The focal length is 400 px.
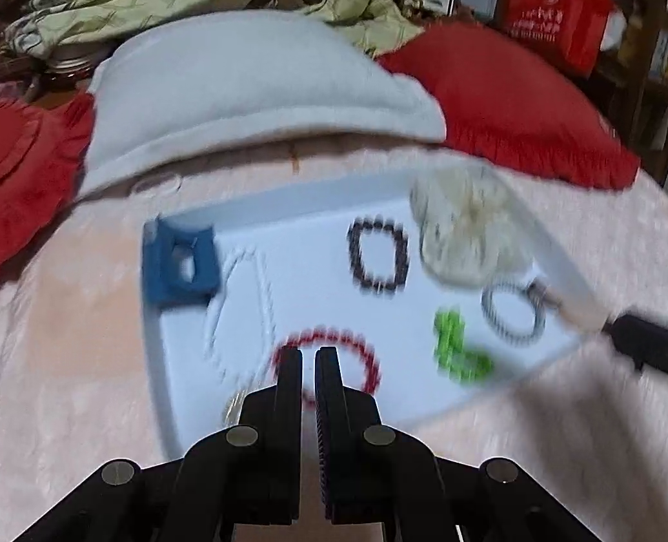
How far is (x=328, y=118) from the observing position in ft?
1.231

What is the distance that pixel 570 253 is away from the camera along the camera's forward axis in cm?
36.3

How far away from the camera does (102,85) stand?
0.359m

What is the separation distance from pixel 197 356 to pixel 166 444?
0.245 ft

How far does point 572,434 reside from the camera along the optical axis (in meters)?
0.242

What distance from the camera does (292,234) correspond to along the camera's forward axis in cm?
34.1

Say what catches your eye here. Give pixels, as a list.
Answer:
- red bead bracelet (372, 364)

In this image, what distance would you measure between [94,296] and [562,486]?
38.7 cm

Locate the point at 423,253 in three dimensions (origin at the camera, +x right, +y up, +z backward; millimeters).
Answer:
(75, 14, -326)

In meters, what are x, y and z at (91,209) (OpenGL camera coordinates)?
(-0.234, 0.059, -0.331)

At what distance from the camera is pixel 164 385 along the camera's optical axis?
237 millimetres

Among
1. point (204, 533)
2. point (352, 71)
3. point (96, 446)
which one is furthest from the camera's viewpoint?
point (352, 71)

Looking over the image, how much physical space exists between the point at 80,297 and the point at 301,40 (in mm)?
347

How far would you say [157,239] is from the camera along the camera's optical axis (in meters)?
0.267

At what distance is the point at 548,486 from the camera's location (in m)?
0.217

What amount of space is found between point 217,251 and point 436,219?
18.5 cm

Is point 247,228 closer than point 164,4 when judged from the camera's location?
Yes

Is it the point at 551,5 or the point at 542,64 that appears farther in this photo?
the point at 551,5
